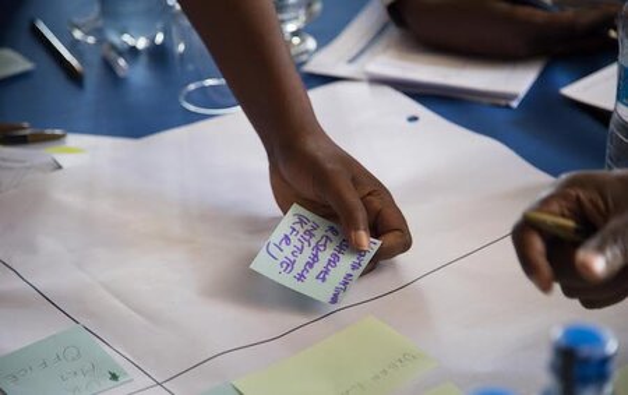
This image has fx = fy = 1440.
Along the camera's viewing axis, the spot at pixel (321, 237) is 3.7 feet out.
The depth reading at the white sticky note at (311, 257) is 3.7 feet.
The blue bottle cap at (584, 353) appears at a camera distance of 2.2 feet.
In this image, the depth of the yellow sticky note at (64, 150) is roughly 4.5 feet.
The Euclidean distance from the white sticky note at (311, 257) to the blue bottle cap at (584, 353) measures 1.5 feet.
